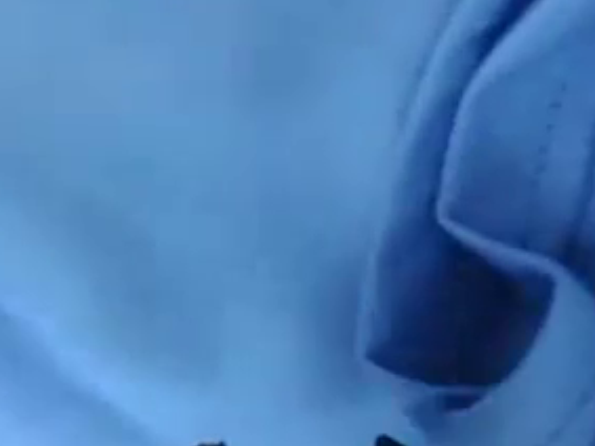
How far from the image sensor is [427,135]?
114 mm

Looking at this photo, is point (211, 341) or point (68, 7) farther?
point (211, 341)

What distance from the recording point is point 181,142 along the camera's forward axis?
120mm

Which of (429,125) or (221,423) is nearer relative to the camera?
(429,125)

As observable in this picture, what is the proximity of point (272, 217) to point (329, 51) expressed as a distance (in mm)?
23

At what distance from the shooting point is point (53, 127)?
0.387 feet

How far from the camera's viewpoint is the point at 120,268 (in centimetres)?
12.7

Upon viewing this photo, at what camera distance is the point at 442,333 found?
0.402ft

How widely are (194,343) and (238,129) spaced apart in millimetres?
32

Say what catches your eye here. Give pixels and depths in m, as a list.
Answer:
- blue cloth [40,232]: 0.124 m

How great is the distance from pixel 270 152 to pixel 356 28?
1.8 cm

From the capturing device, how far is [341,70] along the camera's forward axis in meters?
0.118

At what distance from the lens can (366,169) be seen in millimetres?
121

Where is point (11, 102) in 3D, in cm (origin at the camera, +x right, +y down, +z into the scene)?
(-3.4, -1.4, 11.6)

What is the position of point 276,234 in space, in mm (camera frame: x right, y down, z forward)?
(-3, 2, 126)

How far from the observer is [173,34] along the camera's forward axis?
4.50 inches

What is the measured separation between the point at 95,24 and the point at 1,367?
0.050 m
